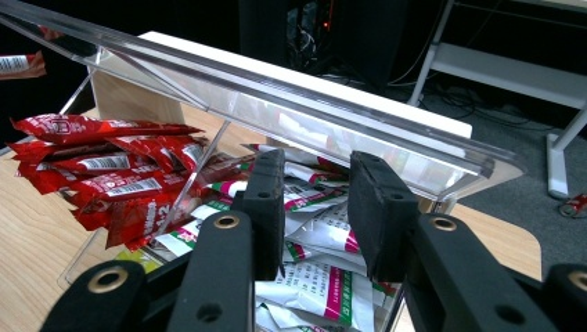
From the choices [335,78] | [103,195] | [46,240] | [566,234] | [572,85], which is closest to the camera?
[103,195]

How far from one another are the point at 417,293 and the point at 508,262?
16.52 inches

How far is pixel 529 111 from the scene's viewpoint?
1.754 meters

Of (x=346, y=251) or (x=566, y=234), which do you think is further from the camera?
(x=566, y=234)

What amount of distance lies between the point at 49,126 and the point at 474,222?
49.2 centimetres

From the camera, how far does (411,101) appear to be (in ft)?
5.642

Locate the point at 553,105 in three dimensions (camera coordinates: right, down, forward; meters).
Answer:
(1.500, -0.346, 1.722)

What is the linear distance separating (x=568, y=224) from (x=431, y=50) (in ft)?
3.221

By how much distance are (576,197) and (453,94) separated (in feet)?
2.934

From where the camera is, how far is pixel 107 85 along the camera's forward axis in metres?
0.234

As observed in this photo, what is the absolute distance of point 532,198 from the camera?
1.300 m

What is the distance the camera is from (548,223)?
3.958ft

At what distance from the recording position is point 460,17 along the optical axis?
157.3 centimetres

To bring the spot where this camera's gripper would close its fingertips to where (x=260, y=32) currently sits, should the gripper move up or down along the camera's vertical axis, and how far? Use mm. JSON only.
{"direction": "up", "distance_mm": 589}

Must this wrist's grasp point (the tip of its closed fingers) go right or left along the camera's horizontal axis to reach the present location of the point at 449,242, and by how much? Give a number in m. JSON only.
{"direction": "right", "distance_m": 0.023}

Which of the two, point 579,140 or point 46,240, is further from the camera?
point 579,140

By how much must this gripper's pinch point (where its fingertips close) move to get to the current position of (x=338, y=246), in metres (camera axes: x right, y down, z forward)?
(0.015, 0.037, 0.047)

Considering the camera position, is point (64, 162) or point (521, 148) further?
point (521, 148)

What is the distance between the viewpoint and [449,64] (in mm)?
1567

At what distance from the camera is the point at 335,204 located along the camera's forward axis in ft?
0.534

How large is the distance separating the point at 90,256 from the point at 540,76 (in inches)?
72.62

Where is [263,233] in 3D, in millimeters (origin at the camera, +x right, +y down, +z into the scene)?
(-7, 16, 73)

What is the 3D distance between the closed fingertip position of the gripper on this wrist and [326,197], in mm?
54

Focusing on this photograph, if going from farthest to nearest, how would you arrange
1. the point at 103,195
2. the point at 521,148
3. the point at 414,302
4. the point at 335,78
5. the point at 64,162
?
1. the point at 335,78
2. the point at 521,148
3. the point at 64,162
4. the point at 103,195
5. the point at 414,302

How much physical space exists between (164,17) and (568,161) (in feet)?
6.430

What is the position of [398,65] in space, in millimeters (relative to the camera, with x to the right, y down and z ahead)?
(640, -610, 1827)

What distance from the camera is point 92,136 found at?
19.6 centimetres
